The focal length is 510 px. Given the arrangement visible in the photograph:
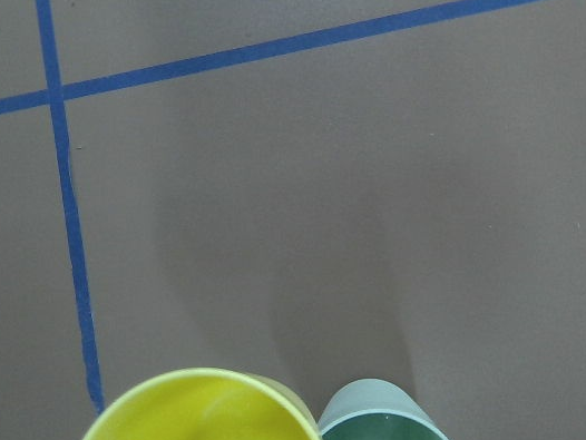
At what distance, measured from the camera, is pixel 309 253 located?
1.055ft

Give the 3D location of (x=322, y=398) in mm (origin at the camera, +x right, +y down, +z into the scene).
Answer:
(18, 110, 318)

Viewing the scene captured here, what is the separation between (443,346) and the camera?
0.31m

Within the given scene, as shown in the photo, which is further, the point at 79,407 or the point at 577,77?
the point at 79,407

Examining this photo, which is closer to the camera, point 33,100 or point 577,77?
point 577,77

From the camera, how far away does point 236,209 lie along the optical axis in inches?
12.83

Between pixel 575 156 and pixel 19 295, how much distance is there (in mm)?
361

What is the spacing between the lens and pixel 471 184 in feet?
1.03

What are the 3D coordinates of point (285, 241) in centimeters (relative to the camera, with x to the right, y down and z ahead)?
(-0.5, 1.3, 32.3)

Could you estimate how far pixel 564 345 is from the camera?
0.31 meters

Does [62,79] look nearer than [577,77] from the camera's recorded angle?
No

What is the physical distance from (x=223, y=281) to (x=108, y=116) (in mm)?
132

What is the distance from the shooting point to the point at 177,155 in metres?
0.33

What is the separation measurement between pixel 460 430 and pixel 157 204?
233 millimetres

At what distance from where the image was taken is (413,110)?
318 mm

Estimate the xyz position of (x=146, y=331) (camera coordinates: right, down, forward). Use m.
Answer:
(-0.094, 0.071, 0.329)

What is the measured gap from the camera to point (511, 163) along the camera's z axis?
0.31 m

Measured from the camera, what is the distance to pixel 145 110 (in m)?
0.33

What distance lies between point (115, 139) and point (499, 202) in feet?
0.81

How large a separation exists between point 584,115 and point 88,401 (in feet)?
1.17

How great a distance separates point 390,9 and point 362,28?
21mm
